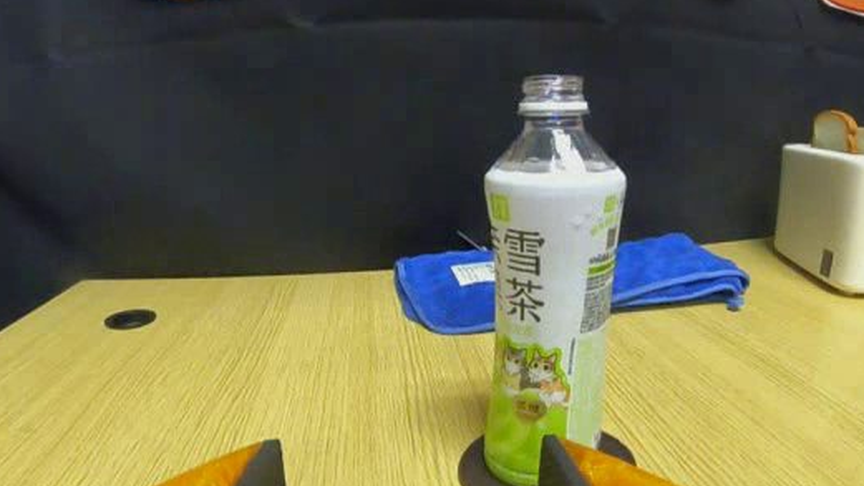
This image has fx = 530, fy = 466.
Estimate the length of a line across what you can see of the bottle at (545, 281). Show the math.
Actual span ≈ 4.4 cm
Edge pixels: (496, 281), (611, 281)
Span in the image = 611 - 496 = 115 px
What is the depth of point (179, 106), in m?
0.497
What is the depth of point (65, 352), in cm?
36.7
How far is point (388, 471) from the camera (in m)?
0.236
